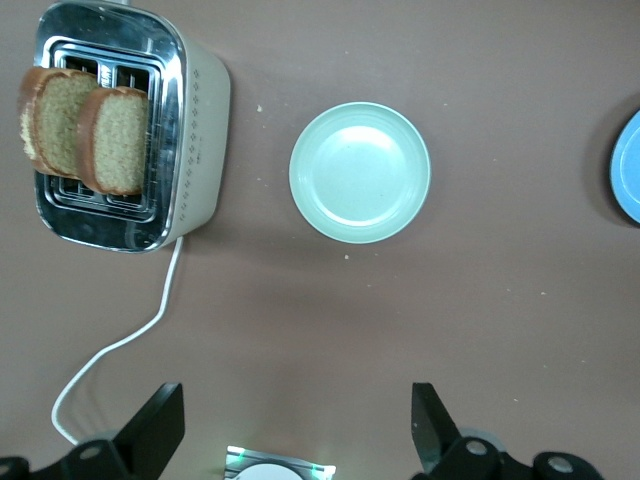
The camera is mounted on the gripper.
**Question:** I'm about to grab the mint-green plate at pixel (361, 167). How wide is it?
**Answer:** 7.8 in

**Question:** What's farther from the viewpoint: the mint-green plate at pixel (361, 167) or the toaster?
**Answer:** the mint-green plate

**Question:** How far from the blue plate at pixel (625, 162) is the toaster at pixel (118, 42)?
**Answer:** 25.8 in

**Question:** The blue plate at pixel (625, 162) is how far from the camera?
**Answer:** 21.4 in

